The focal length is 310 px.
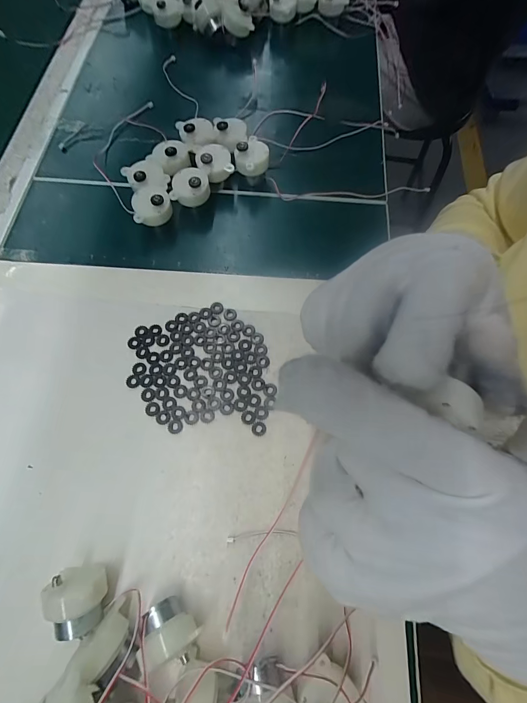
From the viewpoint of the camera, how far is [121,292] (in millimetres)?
272

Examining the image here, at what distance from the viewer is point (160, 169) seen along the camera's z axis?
0.29 metres

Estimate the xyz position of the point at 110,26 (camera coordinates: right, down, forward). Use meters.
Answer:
(-0.194, -0.407, 0.428)

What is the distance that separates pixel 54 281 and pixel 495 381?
31.5 centimetres

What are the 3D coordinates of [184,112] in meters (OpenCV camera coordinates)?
(-0.084, -0.250, 0.353)

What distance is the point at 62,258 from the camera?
28.3 cm

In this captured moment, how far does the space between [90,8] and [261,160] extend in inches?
13.97

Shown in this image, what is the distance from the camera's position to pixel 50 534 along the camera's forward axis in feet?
0.64

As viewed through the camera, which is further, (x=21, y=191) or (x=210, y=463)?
(x=21, y=191)

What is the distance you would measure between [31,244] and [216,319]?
187mm

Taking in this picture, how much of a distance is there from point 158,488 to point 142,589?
0.194 feet

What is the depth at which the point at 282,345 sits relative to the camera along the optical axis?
0.25 m

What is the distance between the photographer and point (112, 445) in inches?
8.67

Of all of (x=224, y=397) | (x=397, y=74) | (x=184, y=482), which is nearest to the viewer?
(x=184, y=482)

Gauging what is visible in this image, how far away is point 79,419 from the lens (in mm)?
228

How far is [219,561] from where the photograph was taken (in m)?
0.19

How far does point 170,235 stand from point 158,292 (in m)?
0.07

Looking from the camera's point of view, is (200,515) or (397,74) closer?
(200,515)

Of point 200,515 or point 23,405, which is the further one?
point 23,405

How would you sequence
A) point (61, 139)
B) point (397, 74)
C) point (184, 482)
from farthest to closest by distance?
point (397, 74) → point (61, 139) → point (184, 482)

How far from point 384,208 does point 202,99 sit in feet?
0.74

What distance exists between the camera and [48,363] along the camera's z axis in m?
0.24

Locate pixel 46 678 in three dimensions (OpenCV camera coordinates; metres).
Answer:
(-0.123, 0.186, 0.162)
